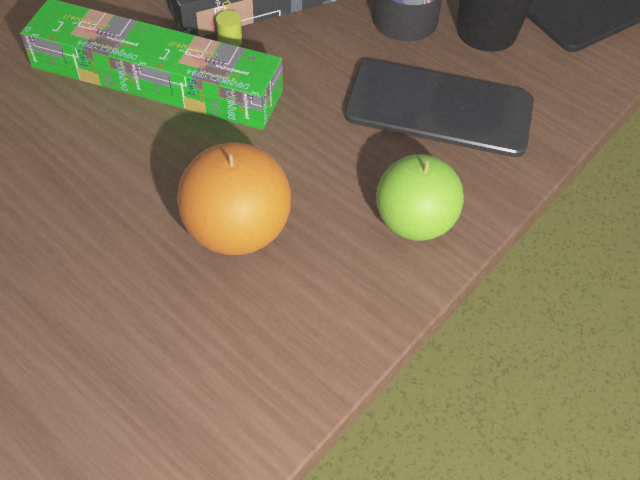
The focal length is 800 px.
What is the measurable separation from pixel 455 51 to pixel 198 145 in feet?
0.804

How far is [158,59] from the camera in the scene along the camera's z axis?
0.637 metres

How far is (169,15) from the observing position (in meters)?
0.725

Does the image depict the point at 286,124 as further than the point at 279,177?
Yes

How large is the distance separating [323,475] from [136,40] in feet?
2.387

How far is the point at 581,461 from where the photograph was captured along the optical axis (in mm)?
1179

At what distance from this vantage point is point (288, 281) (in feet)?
1.865

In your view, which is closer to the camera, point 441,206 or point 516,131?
point 441,206

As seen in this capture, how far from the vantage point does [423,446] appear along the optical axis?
46.64 inches

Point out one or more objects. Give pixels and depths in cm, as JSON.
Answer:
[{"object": "box", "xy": [154, 62], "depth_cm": 63.5}, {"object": "cylinder", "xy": [229, 28], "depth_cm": 68.3}]

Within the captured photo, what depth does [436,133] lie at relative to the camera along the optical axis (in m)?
0.642

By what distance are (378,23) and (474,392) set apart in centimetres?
69.8

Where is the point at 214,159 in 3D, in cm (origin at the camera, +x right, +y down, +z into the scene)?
(-7.0, -5.4, 53.7)

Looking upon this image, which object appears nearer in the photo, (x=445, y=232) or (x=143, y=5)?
(x=445, y=232)

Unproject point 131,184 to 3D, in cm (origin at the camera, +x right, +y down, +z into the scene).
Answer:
(-14.4, -4.2, 61.4)

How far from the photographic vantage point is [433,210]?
21.65 inches

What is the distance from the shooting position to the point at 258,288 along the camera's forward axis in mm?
564

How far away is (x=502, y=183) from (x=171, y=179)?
0.256 metres
